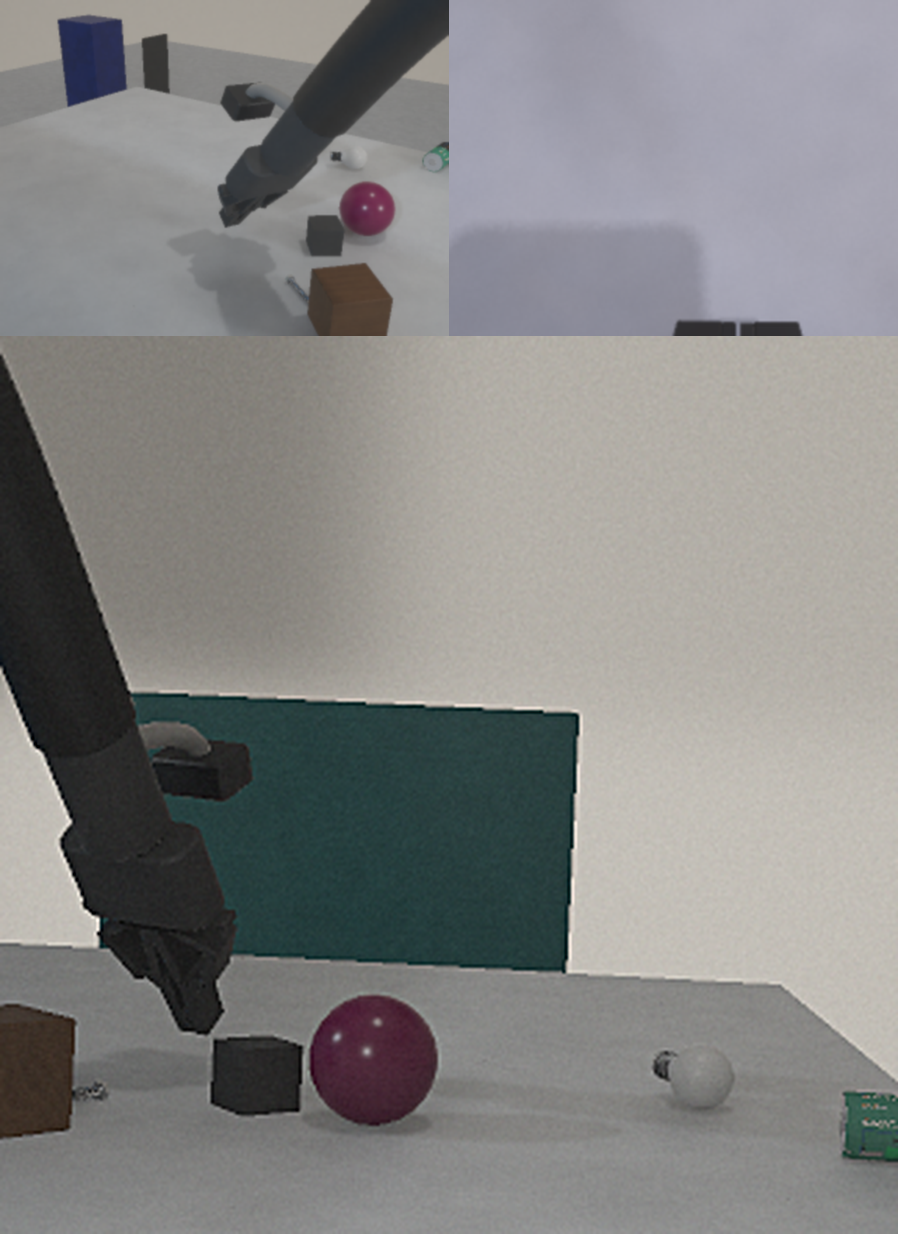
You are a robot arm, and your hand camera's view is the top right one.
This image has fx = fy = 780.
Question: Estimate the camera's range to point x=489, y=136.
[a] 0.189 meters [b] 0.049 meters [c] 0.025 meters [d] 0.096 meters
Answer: a

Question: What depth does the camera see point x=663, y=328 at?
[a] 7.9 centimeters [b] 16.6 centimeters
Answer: b

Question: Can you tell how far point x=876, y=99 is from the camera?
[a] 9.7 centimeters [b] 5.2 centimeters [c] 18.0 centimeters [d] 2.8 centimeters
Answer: c

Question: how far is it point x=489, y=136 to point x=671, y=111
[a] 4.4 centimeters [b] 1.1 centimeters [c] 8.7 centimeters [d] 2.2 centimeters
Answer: a

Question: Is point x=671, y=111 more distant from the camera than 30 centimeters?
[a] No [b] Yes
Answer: a

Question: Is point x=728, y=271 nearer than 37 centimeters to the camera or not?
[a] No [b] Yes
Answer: b

